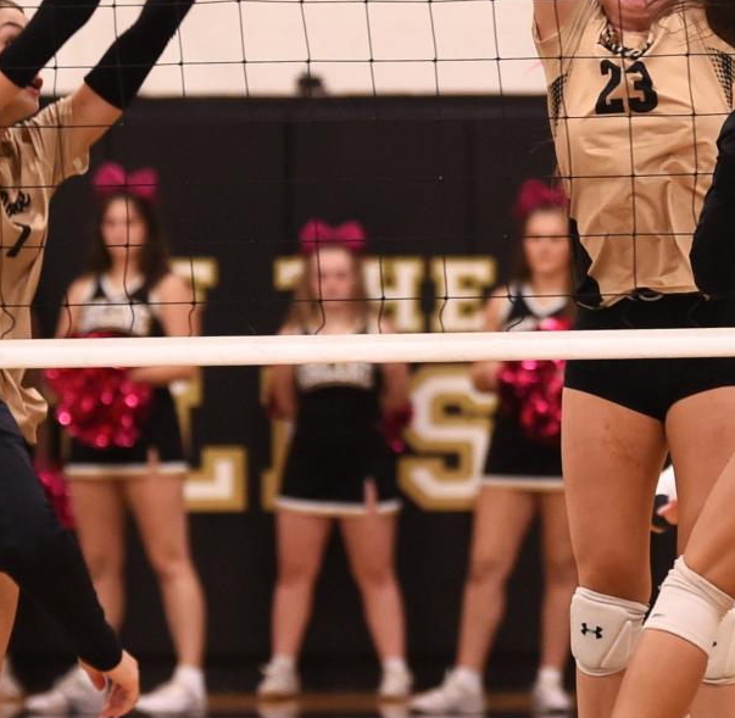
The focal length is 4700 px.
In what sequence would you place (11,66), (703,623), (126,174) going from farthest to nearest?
(126,174) > (11,66) > (703,623)

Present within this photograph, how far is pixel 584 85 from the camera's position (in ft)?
34.2

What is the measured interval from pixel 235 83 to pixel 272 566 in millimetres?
2291

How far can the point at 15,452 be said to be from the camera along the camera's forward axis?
7.39 m

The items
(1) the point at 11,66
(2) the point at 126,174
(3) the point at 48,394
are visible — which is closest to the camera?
(1) the point at 11,66

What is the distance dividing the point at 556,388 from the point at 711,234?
400 inches

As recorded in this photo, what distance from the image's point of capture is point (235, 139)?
2010cm

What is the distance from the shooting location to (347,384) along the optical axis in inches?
761

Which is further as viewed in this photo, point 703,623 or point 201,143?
point 201,143

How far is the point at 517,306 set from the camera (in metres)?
18.7

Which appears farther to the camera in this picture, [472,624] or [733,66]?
[472,624]

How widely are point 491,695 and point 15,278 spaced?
9.18 m

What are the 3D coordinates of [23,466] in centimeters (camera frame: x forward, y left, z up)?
(738, 54, -17)

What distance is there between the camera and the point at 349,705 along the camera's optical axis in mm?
19619

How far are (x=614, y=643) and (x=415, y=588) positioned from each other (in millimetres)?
9883

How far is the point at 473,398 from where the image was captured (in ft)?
65.1

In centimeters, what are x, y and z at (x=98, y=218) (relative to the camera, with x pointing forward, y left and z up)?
(1970, 113, 59)

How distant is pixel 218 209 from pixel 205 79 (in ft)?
3.63

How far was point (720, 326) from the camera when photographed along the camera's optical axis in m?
10.4

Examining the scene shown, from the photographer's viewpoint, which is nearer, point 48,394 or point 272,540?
point 48,394

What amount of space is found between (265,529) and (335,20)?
2.59 metres

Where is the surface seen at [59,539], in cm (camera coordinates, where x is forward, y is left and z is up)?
(728, 48, -28)

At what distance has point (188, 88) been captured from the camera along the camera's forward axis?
20730mm
